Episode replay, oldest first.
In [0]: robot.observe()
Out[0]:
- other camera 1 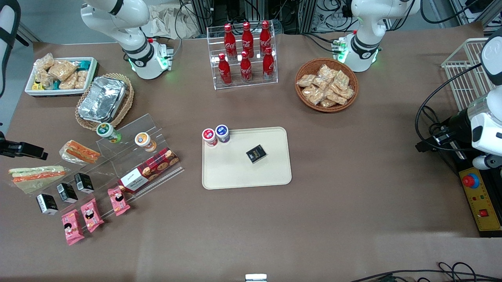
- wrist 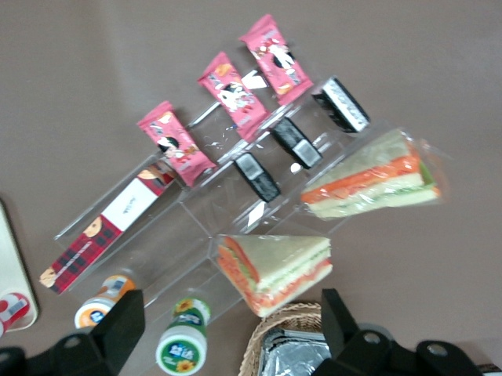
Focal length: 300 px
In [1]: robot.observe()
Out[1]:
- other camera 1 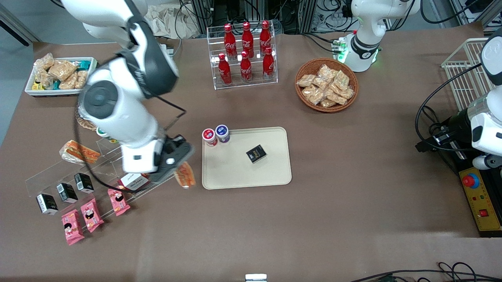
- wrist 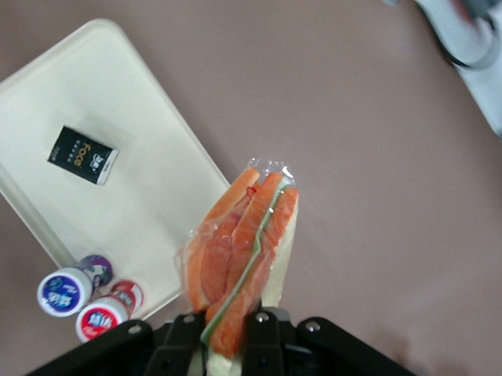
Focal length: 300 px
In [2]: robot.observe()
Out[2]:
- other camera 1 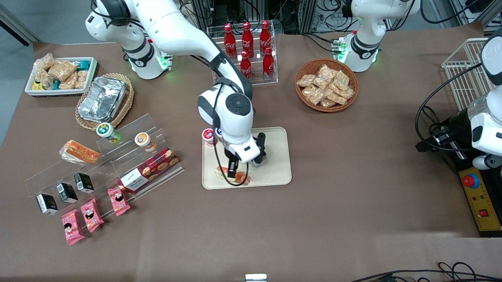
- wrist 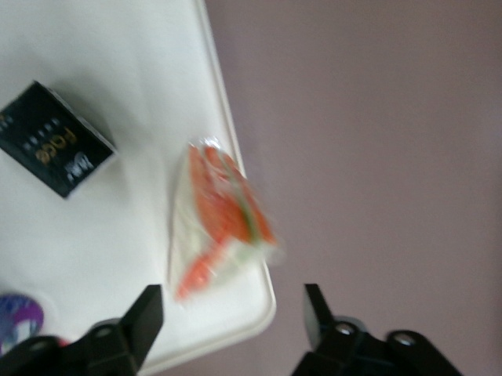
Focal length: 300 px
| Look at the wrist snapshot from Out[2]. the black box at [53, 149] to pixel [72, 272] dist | 11.8 cm. |
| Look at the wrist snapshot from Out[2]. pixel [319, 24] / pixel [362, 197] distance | 18.3 cm. |
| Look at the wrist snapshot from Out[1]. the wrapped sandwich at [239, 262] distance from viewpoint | 13.0 cm. |
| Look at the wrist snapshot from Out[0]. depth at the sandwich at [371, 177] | 31.3 cm. |
